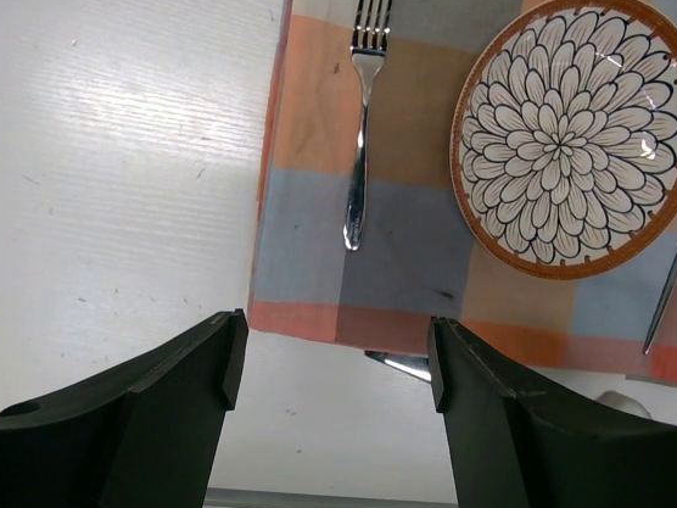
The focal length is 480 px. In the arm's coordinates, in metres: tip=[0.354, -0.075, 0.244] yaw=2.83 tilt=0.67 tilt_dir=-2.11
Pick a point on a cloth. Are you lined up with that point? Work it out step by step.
Cloth: at (419, 267)
Spot straight below the gripper: (295, 227)
Offset right in the picture: about 0.100 m
Offset up in the picture: about -0.035 m
Picture right, in the arm's axes = (cos(yaw), sin(yaw)) = (cos(2.83), sin(2.83)) = (-0.952, 0.307)
Picture up, in the arm's axes = (-sin(yaw), cos(yaw)) = (-0.307, -0.952)
Move = offset right * picture right + offset up * picture up = 0.100 * (-0.952, 0.307) + (-0.035) * (-0.307, -0.952) = (-0.084, 0.064) m
Goal = tip + move = (0.354, -0.075) + (-0.084, 0.064) = (0.270, -0.011) m
Length of the move = sqrt((-0.084)^2 + 0.064^2) = 0.106 m
Lined up (within 0.02 m)? 0.106 >= 0.02, so no
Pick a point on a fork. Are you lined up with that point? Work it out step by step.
Fork: at (370, 29)
Spot straight below the gripper: (295, 227)
Offset right in the picture: about 0.056 m
Offset up in the picture: about 0.140 m
Picture right, in the arm's axes = (cos(yaw), sin(yaw)) = (cos(2.83), sin(2.83)) = (-0.952, 0.307)
Picture up, in the arm's axes = (-sin(yaw), cos(yaw)) = (-0.307, -0.952)
Move = offset right * picture right + offset up * picture up = 0.056 * (-0.952, 0.307) + 0.140 * (-0.307, -0.952) = (-0.096, -0.116) m
Goal = tip + move = (0.354, -0.075) + (-0.096, -0.116) = (0.258, -0.191) m
Length of the move = sqrt((-0.096)^2 + (-0.116)^2) = 0.151 m
Lined up (within 0.02 m)? 0.151 >= 0.02, so no
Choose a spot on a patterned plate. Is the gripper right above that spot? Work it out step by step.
Patterned plate: at (581, 116)
Spot straight below the gripper: (295, 227)
Offset right in the picture: about 0.225 m
Offset up in the picture: about 0.084 m
Picture right, in the arm's axes = (cos(yaw), sin(yaw)) = (cos(2.83), sin(2.83)) = (-0.952, 0.307)
Picture up, in the arm's axes = (-sin(yaw), cos(yaw)) = (-0.307, -0.952)
Move = offset right * picture right + offset up * picture up = 0.225 * (-0.952, 0.307) + 0.084 * (-0.307, -0.952) = (-0.240, -0.011) m
Goal = tip + move = (0.354, -0.075) + (-0.240, -0.011) = (0.114, -0.086) m
Length of the move = sqrt((-0.240)^2 + (-0.011)^2) = 0.240 m
Lined up (within 0.02 m)? 0.240 >= 0.02, so no
